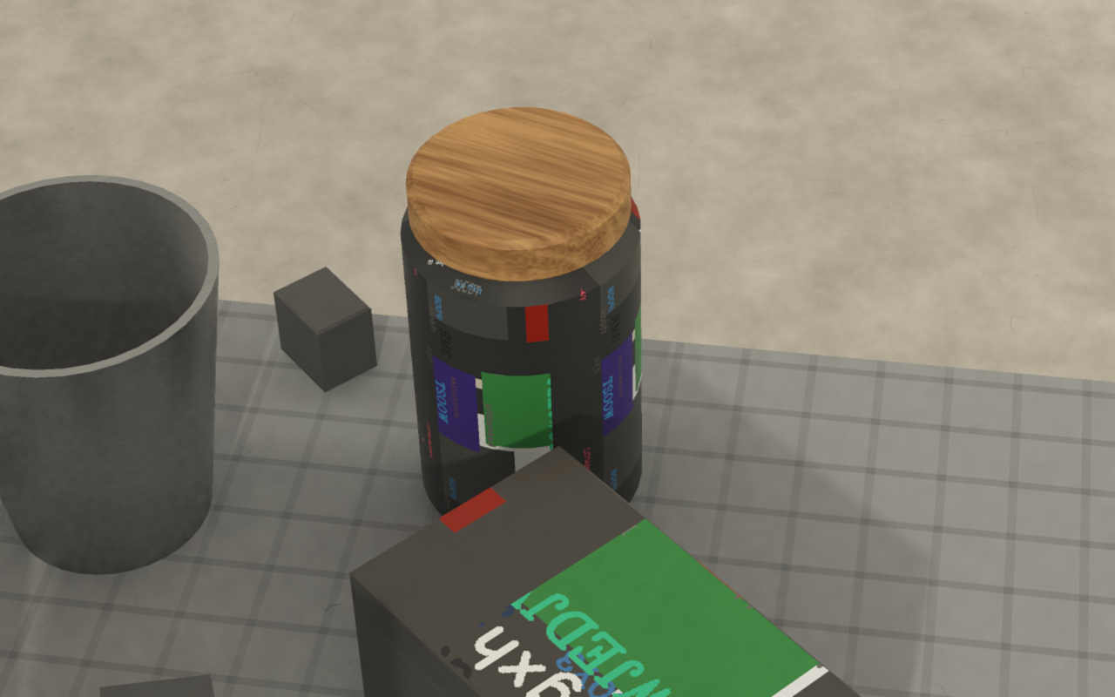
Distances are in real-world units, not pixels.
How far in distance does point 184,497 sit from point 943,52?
1351mm

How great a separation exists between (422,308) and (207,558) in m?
0.11

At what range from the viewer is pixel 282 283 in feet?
5.95

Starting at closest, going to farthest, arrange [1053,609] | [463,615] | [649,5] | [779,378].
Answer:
[463,615]
[1053,609]
[779,378]
[649,5]

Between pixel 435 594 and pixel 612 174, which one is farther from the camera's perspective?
pixel 612 174

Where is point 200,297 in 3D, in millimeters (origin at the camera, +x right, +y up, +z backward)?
(-100, 14, -701)

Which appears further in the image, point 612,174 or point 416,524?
point 416,524

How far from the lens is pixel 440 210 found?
682 millimetres

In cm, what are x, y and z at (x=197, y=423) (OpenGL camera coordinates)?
(-10.5, -2.2, -73.0)

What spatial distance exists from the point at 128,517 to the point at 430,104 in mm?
1256

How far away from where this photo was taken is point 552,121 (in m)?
0.71

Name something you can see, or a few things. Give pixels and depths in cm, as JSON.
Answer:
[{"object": "jar", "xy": [523, 301], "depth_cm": 68.2}]

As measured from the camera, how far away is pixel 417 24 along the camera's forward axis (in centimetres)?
204.5

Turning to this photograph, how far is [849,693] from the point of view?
61.4cm

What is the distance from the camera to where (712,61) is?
1998mm

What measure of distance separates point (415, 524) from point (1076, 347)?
1059 millimetres

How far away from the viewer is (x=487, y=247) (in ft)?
2.21

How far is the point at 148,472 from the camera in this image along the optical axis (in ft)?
2.37
